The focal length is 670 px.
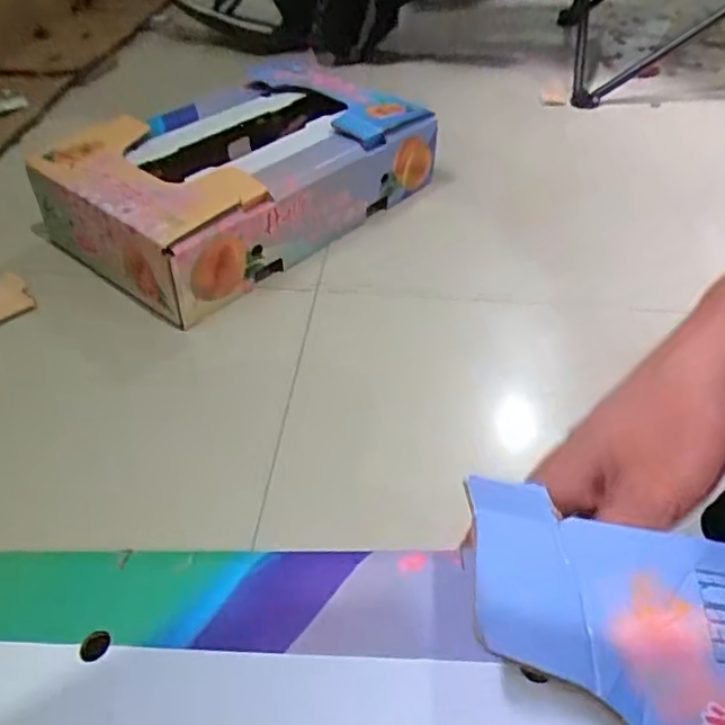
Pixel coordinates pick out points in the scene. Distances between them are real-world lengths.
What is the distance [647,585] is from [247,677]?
16.7cm

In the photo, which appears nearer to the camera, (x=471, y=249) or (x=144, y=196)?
(x=144, y=196)

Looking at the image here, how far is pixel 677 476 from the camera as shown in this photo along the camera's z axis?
0.267m

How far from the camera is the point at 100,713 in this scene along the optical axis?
282 millimetres

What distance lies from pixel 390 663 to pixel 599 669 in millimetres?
86

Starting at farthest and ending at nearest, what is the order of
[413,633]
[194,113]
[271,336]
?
1. [194,113]
2. [271,336]
3. [413,633]

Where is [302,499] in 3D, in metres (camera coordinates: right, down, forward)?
(-0.053, 0.119, 0.585)

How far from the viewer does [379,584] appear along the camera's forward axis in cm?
30.6

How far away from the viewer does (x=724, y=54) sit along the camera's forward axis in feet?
4.112

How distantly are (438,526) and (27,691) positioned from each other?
0.368 metres

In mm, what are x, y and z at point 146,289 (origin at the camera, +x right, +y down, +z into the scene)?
(-206, -69, 641)

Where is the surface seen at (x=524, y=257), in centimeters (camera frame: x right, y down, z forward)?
(27.3, -17.8, 113.3)

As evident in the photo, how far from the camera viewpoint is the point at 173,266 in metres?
0.600

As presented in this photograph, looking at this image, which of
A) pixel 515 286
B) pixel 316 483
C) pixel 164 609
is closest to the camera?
pixel 164 609

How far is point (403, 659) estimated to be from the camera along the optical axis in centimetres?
27.8

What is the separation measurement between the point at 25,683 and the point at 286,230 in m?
0.484

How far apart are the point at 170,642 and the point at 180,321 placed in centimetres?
38.5

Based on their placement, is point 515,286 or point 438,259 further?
point 515,286

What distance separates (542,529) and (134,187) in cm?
54.2

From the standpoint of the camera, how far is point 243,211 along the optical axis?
2.080 ft

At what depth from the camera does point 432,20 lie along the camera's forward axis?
1395mm

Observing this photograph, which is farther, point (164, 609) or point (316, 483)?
point (316, 483)

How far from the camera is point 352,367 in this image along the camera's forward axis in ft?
2.078
